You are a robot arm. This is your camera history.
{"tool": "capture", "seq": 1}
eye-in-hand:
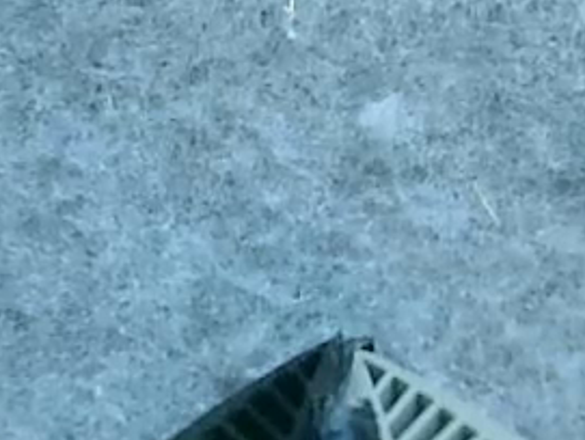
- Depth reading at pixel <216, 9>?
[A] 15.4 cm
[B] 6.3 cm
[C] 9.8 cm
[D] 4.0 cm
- A
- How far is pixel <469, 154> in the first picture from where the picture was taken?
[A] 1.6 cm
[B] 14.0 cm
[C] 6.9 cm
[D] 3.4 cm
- B
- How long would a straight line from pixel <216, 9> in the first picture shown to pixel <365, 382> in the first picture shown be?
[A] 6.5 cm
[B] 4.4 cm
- A
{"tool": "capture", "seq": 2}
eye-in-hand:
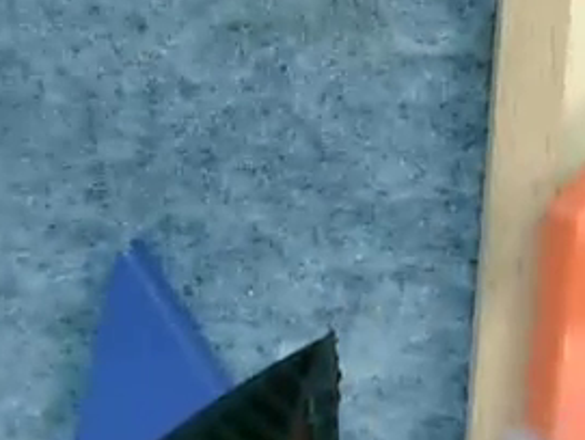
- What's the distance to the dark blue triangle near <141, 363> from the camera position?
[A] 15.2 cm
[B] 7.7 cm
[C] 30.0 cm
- A
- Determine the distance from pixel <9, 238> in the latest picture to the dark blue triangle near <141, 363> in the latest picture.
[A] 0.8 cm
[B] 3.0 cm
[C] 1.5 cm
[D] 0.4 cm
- B
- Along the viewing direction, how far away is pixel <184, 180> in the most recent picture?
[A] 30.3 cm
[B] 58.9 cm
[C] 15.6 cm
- C
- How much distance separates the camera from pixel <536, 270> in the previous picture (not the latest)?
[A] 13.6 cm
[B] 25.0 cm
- A
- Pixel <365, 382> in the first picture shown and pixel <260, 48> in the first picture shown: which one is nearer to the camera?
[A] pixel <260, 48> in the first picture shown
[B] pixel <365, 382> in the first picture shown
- B
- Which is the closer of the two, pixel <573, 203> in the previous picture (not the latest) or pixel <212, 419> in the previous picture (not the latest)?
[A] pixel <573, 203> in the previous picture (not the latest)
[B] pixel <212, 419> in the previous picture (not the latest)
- B
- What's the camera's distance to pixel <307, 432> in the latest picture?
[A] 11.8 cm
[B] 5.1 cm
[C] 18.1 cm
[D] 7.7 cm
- A
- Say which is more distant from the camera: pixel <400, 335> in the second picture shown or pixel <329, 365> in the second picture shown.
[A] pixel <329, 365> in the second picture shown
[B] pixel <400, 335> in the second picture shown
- B
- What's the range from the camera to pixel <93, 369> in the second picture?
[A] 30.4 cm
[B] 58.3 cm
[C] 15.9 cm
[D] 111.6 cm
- C
